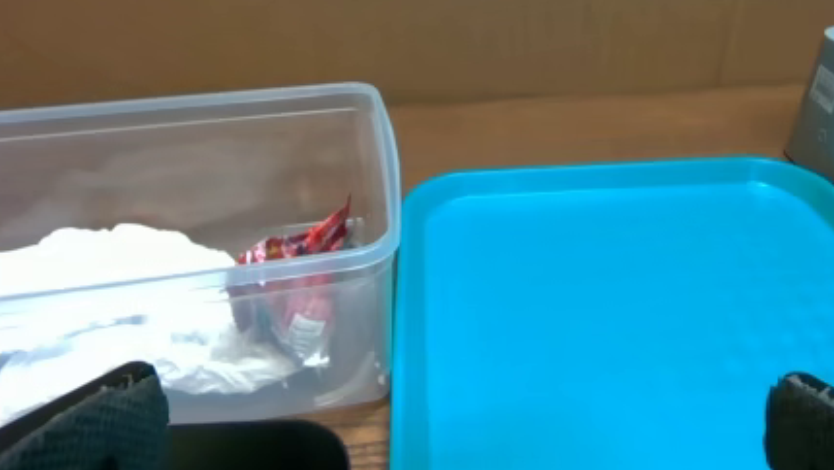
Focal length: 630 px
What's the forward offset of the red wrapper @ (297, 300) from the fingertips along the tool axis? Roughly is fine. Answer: 0.13 metres from the fingertips.
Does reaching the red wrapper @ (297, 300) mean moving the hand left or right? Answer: My answer: left.
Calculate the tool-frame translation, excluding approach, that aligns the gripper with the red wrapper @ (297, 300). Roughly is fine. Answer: Move 0.07 metres to the left and 0.08 metres down.
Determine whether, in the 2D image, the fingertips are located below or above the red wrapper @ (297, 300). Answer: In the 2D image, the fingertips are below the red wrapper @ (297, 300).
